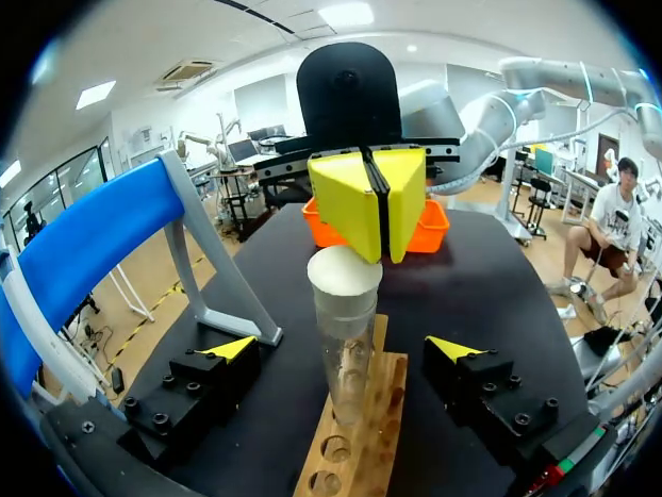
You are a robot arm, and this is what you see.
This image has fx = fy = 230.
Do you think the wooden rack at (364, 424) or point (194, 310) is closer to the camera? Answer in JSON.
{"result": "wooden rack at (364, 424)"}
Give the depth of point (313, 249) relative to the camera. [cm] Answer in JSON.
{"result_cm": 48.7}
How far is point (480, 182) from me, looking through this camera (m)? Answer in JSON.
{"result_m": 3.320}
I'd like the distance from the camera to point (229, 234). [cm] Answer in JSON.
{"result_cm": 242.1}
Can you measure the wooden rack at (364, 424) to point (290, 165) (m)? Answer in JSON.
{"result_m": 0.190}
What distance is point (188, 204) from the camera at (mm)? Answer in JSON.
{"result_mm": 193}
